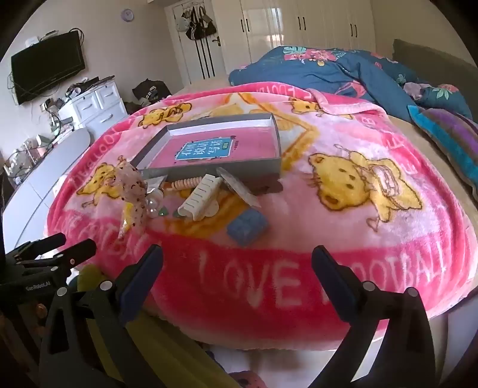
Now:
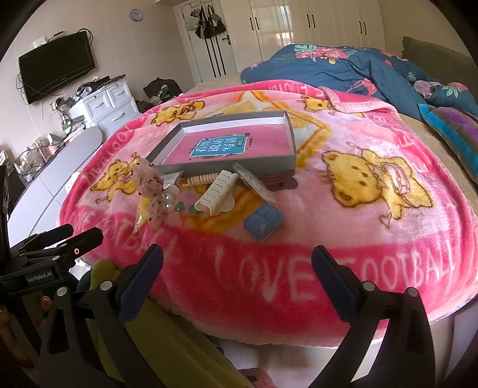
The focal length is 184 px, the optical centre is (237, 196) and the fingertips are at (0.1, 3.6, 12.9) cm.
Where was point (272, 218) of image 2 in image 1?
[256, 223]
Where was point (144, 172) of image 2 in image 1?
[127, 177]
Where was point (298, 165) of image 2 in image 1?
[284, 168]
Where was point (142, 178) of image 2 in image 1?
[125, 183]
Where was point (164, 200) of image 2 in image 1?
[148, 204]
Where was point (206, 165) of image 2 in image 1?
[191, 168]
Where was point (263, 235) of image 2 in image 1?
[246, 240]
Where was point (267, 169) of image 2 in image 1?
[251, 173]
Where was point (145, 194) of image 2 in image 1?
[128, 199]
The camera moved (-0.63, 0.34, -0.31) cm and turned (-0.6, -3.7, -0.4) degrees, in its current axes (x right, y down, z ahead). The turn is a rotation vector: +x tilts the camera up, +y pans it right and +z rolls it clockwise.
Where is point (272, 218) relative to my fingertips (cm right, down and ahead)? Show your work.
In image 1: (256, 223)
Lens distortion: small
Corrected for the turn = (256, 223) rotated by (0.6, 3.7, 0.4) degrees = (268, 221)
Disparity in x = 268 - 272 = -4 px, too small to triangulate
Depth ≈ 21.3 cm
Right of the camera = (x - centre x) · depth / focal length = (272 - 237) · 21.3 / 184 = 4.1 cm
Down from the camera = (y - centre y) · depth / focal length = (218 - 196) · 21.3 / 184 = 2.5 cm
Offset = (right, down, depth) - fingertips = (4.1, 2.5, 21.3) - (0.1, 3.6, 12.9) = (4.0, -1.1, 8.4) cm
Would the fingertips close on that exact spot? no
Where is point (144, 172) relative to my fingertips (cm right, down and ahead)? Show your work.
In image 1: (127, 177)
Lens distortion: too large to triangulate
Depth ≈ 23.0 cm
Right of the camera ≈ -12.9 cm
Down from the camera ≈ -3.2 cm
Offset = (right, down, depth) - fingertips = (-12.9, -3.2, 23.0) - (0.1, 3.6, 12.9) = (-13.0, -6.8, 10.1) cm
Would the fingertips close on that exact spot? no
